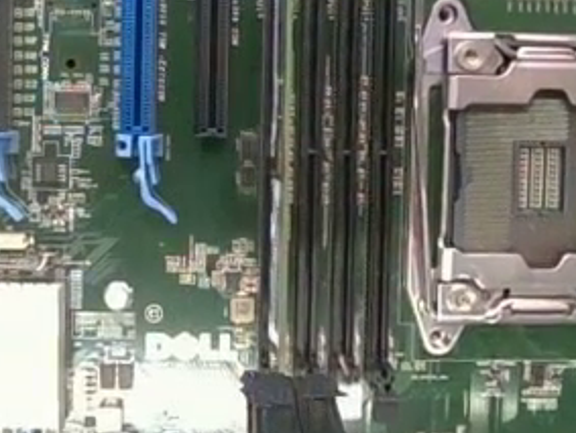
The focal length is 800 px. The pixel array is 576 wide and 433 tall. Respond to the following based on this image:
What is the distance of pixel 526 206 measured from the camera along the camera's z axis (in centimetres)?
23.6

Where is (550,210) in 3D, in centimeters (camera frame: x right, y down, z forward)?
(7.6, -0.2, 23.6)

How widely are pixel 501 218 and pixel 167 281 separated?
0.098m

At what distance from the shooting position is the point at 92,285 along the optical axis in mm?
229

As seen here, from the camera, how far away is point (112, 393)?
23.4 centimetres

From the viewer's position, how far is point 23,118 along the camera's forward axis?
223 mm

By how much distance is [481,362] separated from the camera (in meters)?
0.242

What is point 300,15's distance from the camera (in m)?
0.225

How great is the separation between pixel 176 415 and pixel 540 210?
121mm

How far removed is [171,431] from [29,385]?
43 millimetres

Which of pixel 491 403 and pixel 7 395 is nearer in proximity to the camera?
pixel 7 395

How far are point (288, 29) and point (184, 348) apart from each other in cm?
9.6

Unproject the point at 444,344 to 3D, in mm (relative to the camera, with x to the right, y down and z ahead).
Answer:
(46, 37, 240)

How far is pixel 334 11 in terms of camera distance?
22.6 cm

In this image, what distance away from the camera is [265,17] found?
225 millimetres

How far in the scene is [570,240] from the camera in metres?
0.238

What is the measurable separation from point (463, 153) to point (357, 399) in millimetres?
77

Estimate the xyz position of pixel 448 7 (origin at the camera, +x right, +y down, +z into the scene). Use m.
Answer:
(0.047, -0.061, 0.230)
